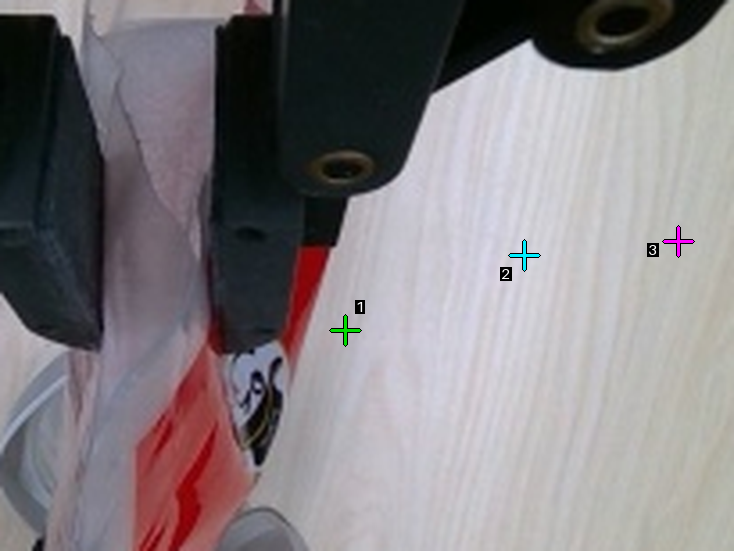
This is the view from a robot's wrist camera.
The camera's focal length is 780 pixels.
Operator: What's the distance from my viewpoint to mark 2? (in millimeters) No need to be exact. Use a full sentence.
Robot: By my estimate, mark 2 is 404 millimeters from the camera.
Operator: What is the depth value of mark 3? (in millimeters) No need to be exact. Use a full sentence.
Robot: Along the camera's viewing axis, mark 3 is 425 millimeters out.
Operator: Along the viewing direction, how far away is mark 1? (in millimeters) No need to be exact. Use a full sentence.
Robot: The camera sees mark 1 at a depth of 386 millimeters.
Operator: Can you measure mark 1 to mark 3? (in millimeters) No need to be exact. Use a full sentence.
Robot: The 3D distance between mark 1 and mark 3 comes to 173 millimeters.
